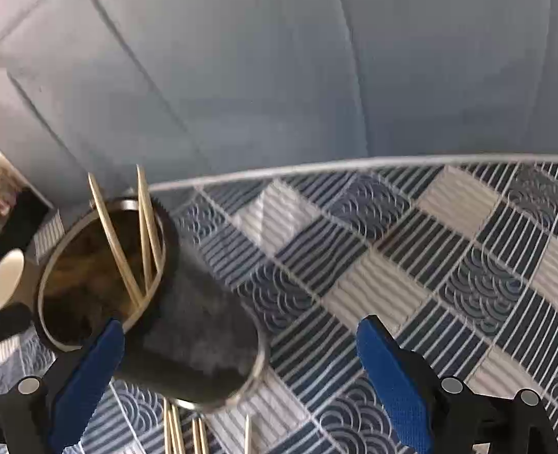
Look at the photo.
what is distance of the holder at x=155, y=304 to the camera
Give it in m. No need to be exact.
0.13m
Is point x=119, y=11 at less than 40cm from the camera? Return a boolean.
true
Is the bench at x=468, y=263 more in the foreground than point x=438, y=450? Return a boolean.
false
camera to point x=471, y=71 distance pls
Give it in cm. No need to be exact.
23cm
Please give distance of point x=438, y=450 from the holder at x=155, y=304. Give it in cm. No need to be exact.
12cm
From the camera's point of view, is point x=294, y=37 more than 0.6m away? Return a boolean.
false
